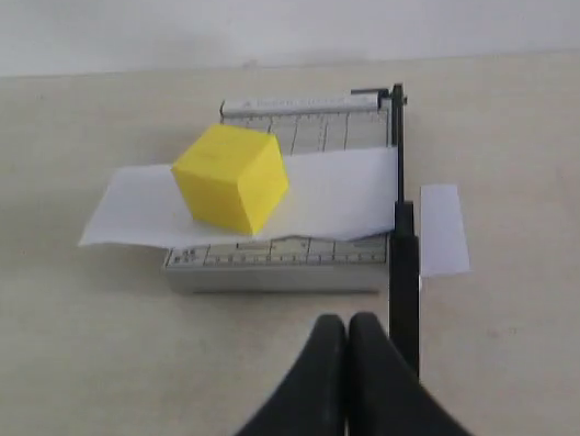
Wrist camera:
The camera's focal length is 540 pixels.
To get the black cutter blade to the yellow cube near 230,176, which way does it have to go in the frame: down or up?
up
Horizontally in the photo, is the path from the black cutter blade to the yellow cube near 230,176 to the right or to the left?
left
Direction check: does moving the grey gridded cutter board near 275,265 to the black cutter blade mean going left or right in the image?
right
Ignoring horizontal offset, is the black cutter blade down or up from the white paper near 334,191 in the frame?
down
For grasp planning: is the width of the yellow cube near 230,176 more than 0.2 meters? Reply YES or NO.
NO
